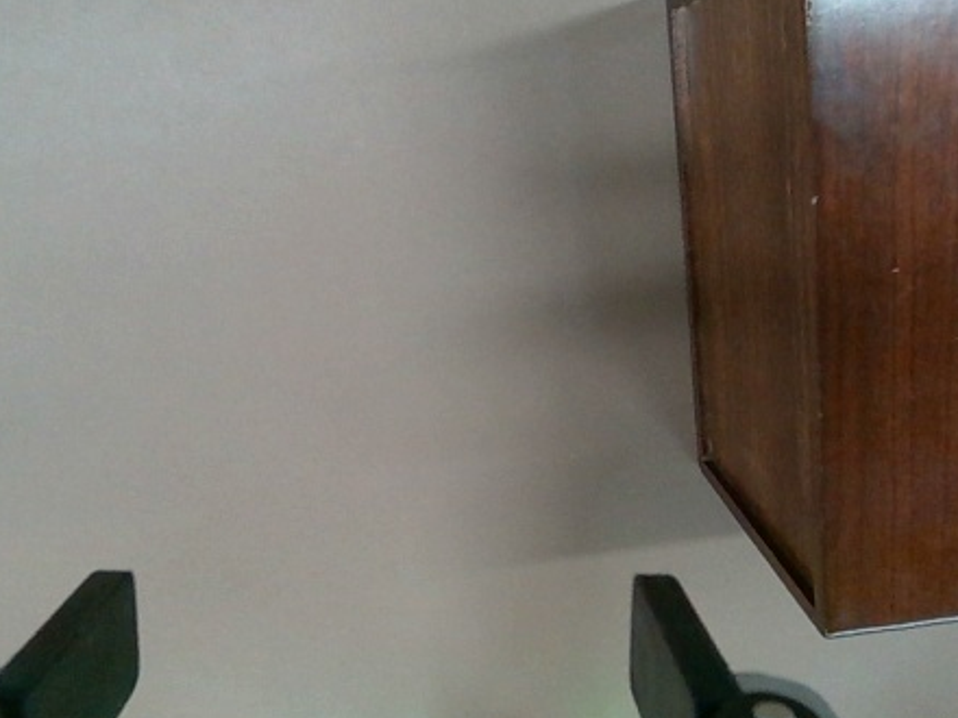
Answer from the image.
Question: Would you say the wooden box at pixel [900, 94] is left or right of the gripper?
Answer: right

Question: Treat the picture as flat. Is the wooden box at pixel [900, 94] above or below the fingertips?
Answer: above

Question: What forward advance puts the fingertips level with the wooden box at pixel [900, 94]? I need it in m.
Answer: 0.221 m

